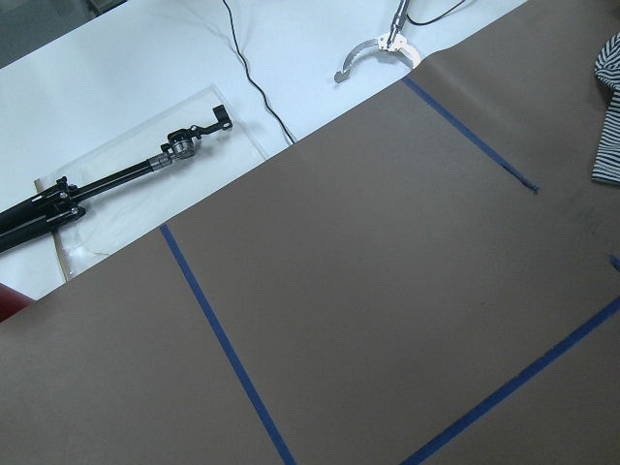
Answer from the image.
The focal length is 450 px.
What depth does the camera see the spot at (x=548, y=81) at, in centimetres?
61.7 centimetres

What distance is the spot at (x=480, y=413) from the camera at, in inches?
17.4 inches

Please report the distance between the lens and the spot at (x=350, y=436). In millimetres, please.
452 millimetres

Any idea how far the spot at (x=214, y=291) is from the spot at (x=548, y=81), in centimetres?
52.9 centimetres

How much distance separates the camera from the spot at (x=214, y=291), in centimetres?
54.9 centimetres

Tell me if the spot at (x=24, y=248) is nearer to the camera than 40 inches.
Yes

